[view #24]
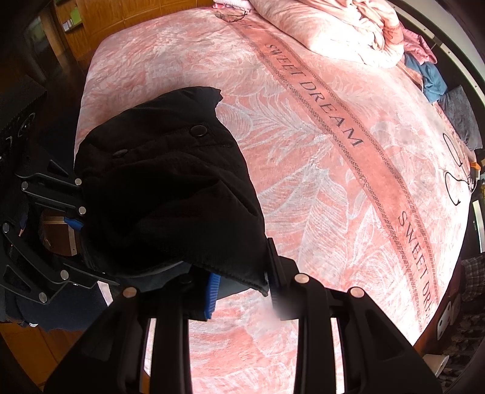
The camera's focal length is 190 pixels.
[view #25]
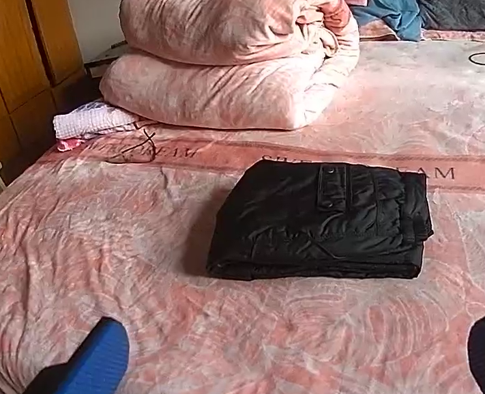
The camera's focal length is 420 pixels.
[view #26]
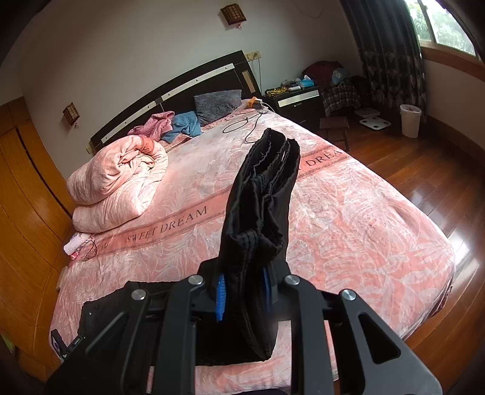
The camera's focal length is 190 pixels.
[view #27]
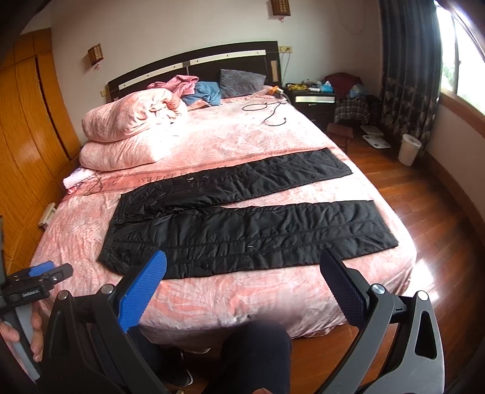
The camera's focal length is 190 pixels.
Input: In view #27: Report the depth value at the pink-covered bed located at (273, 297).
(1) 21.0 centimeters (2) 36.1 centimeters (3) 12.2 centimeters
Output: (2) 36.1 centimeters
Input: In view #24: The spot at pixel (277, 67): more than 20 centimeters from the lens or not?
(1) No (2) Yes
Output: (2) Yes
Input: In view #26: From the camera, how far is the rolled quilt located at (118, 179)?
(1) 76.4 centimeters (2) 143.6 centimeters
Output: (1) 76.4 centimeters
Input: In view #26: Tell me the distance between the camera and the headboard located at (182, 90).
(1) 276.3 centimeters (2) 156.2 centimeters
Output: (2) 156.2 centimeters
